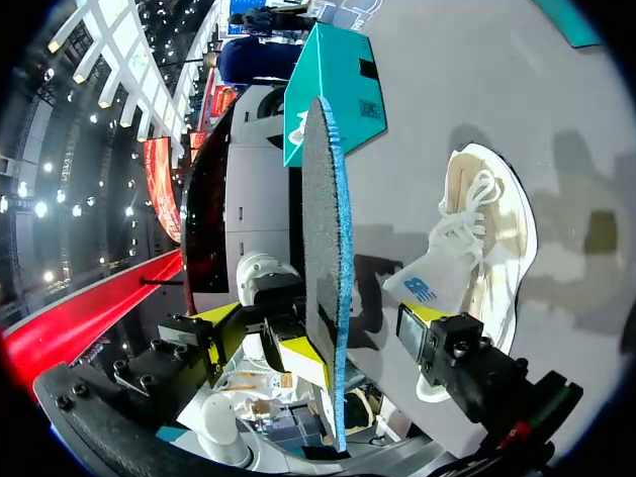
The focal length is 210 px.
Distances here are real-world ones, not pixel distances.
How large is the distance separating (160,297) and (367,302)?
6.503 meters

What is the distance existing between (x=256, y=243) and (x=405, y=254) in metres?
2.319

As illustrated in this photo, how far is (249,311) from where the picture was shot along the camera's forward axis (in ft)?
0.637

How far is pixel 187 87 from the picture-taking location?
4522 mm

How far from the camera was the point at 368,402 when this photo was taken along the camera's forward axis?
1.380 metres

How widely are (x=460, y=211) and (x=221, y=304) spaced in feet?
9.137

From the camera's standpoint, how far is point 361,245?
0.514m

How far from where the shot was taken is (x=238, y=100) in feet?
7.476

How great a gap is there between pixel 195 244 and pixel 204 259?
219 mm

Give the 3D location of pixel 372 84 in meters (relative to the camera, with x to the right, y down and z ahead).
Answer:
(0.115, -0.325, 0.357)

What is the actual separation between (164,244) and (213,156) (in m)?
3.979

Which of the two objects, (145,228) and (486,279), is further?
(145,228)

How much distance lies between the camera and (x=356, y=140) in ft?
1.474

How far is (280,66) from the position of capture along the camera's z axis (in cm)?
190.6

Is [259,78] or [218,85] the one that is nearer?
[259,78]

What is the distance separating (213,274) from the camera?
2423mm

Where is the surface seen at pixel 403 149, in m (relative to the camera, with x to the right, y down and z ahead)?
(0.155, -0.160, 0.340)

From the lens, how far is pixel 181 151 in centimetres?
476.9

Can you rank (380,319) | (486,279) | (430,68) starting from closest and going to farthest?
(486,279) < (430,68) < (380,319)

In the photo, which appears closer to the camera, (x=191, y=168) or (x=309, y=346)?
(x=309, y=346)

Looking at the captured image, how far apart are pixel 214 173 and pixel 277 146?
862 millimetres

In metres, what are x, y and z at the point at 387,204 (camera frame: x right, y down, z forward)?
(0.138, -0.067, 0.406)

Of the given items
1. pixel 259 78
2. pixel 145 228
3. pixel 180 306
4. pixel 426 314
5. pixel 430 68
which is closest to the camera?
pixel 426 314
